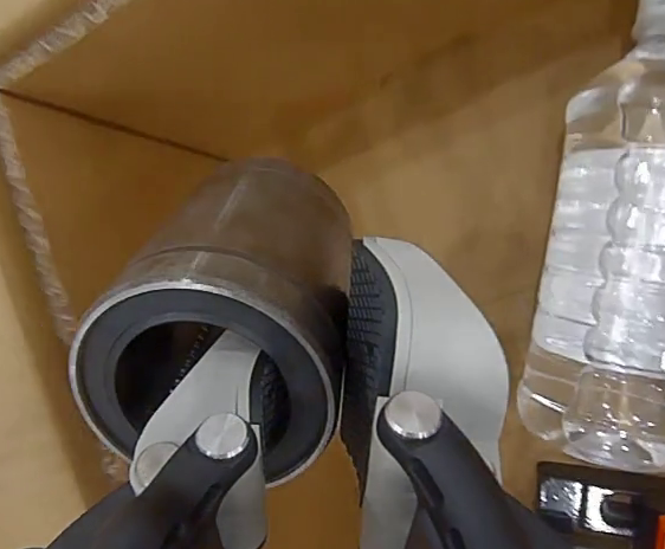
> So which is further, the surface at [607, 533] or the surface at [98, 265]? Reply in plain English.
Of the surface at [607, 533] and the surface at [98, 265], the more distant from the viewpoint is the surface at [607, 533].
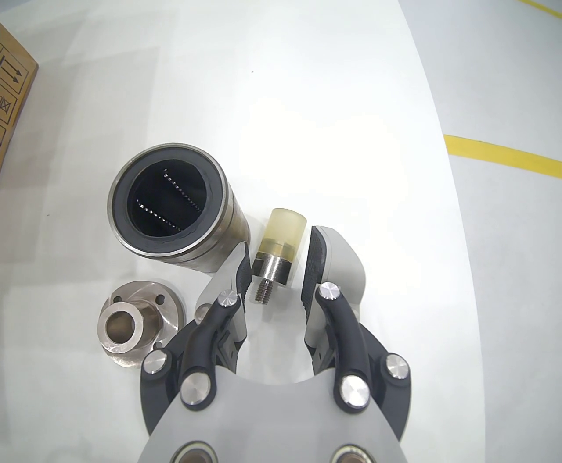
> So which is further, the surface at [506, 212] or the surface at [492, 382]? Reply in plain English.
Of the surface at [506, 212] and the surface at [492, 382], the more distant from the viewpoint is the surface at [506, 212].
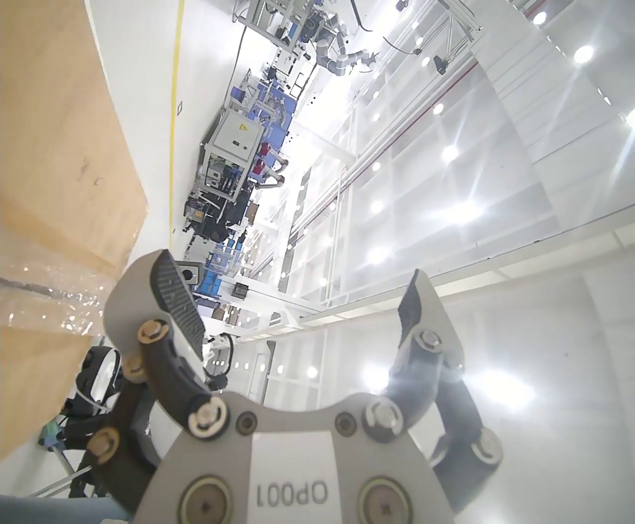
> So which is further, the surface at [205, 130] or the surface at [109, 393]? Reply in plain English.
Of the surface at [205, 130] and the surface at [109, 393], the more distant from the viewpoint is the surface at [205, 130].
